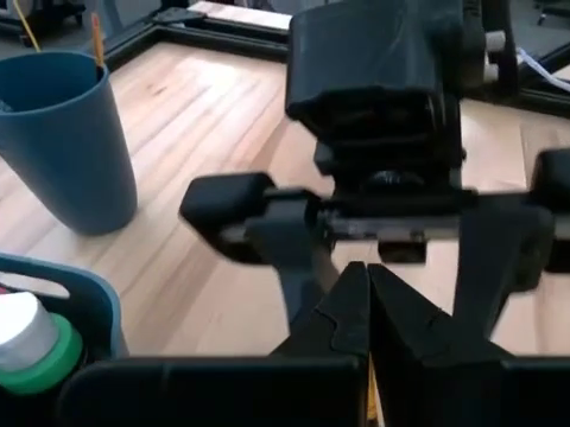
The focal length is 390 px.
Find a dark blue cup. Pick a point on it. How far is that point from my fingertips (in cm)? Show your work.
Where the fingertips would meet: pixel (367, 284), depth ≈ 11.0 cm
Dark blue cup: pixel (58, 140), depth ≈ 23.9 cm
Ahead = object depth - fingertip depth = 23.9 - 11.0 = 12.9 cm
Right of the fingertips ≈ -18.2 cm
Down from the fingertips ≈ -6.7 cm
Distance = sqrt(ahead^2 + right^2 + down^2) = sqrt(12.9^2 + (-18.2)^2 + (-6.7)^2) = 23.3 cm
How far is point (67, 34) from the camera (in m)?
2.432
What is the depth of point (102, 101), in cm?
25.1
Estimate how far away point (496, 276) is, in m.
0.129
